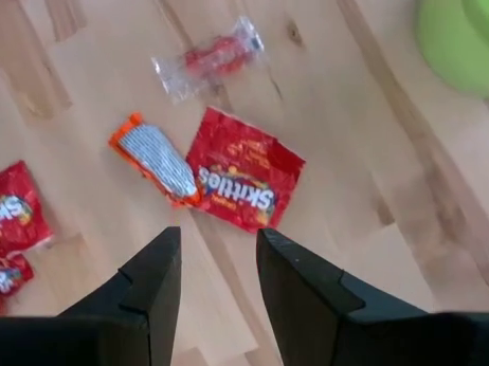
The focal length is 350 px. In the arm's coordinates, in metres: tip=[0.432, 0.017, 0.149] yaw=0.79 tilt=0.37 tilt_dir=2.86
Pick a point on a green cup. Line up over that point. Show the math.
Green cup: pixel (475, 32)
Spot straight below the gripper: (246, 206)
Error right in the picture ~ 0.116 m
Error up in the picture ~ 0.096 m
Picture right, in the arm's axes = (cos(yaw), sin(yaw)) = (cos(0.79), sin(0.79)) = (0.704, 0.710)
Picture up, in the arm's axes = (-sin(yaw), cos(yaw)) = (-0.710, 0.704)
Move = error right * picture right + error up * picture up = 0.116 * (0.704, 0.710) + 0.096 * (-0.710, 0.704) = (0.014, 0.150) m
New position = tip + move = (0.432, 0.017) + (0.014, 0.150) = (0.446, 0.167) m
Length of the move = sqrt(0.014**2 + 0.150**2) = 0.151 m
Lined up to begin with (within 0.02 m)? 0.151 >= 0.02, so no
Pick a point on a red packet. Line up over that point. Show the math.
Red packet: pixel (247, 168)
Spot straight below the gripper: (246, 206)
Error right in the picture ~ 0.000 m
Error up in the picture ~ 0.028 m
Picture right, in the arm's axes = (cos(yaw), sin(yaw)) = (cos(0.79), sin(0.79)) = (0.704, 0.710)
Picture up, in the arm's axes = (-sin(yaw), cos(yaw)) = (-0.710, 0.704)
Move = error right * picture right + error up * picture up = 0.000 * (0.704, 0.710) + 0.028 * (-0.710, 0.704) = (-0.020, 0.020) m
New position = tip + move = (0.432, 0.017) + (-0.020, 0.020) = (0.412, 0.037) m
Length of the move = sqrt((-0.020)**2 + 0.020**2) = 0.028 m
Lined up to begin with (within 0.02 m)? 0.028 >= 0.02, so no
